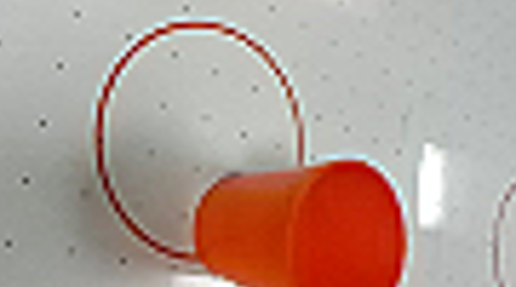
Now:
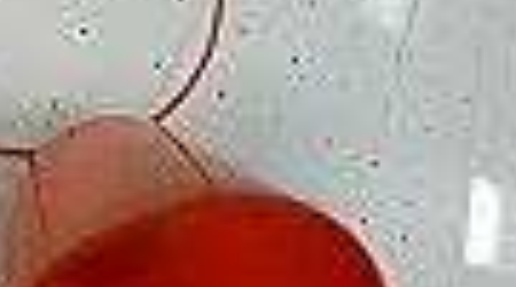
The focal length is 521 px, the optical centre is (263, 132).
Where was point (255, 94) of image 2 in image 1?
hidden
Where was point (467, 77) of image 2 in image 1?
[439, 154]
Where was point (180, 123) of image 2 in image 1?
hidden
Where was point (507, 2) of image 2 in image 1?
[463, 94]
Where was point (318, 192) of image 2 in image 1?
hidden
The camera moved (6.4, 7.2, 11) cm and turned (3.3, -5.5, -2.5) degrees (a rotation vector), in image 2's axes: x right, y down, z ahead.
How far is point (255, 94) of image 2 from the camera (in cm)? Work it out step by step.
Same point in image 1: hidden, so can't triangulate
Depth by eye ≈ 19.6 cm
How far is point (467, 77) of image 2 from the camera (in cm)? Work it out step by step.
Same point in image 1: (439, 154)
Lens distortion: small
Corrected for the turn = (439, 154) rotated by (-3.3, 5.5, 2.5) degrees = (496, 195)
Shift in y = 195 − 77 = 118 px
Pixels from centre = 195 − 132 = 63 px
Depth = (focal length × move down − pixels from centre × move ahead) ÷ shift = (521 × 7.2 − 63 × 11) ÷ 118 = (3751.2 − 693) ÷ 118 = 3058.2 ÷ 118 = 25.9 cm
